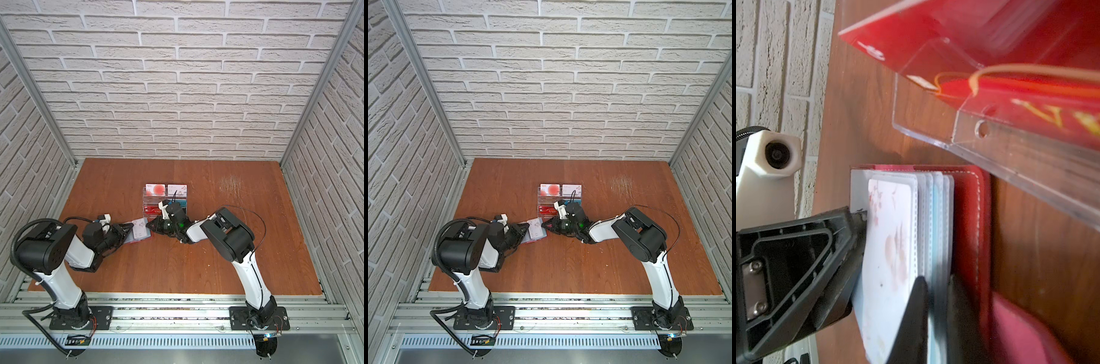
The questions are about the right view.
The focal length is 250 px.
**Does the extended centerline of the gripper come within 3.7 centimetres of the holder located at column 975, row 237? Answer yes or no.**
yes

